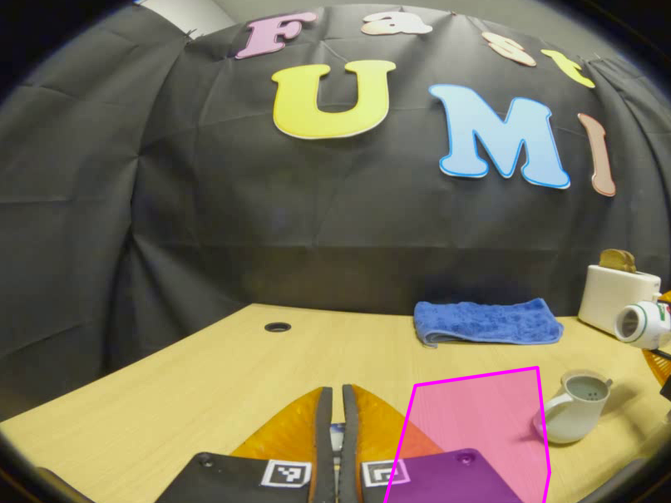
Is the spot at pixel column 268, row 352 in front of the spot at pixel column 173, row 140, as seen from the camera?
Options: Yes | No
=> Yes
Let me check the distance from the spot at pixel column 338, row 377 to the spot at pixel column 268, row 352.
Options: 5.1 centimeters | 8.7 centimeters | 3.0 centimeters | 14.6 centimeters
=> 14.6 centimeters
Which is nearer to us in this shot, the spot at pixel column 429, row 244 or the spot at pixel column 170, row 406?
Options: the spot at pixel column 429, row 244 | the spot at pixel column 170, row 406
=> the spot at pixel column 170, row 406
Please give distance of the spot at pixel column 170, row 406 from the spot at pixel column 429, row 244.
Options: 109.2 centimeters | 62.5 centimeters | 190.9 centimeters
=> 62.5 centimeters
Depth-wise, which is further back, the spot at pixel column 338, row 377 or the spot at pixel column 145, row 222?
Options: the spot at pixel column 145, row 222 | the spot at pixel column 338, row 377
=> the spot at pixel column 145, row 222
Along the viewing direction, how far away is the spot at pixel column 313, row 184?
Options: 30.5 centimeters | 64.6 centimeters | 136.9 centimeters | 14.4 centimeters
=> 64.6 centimeters
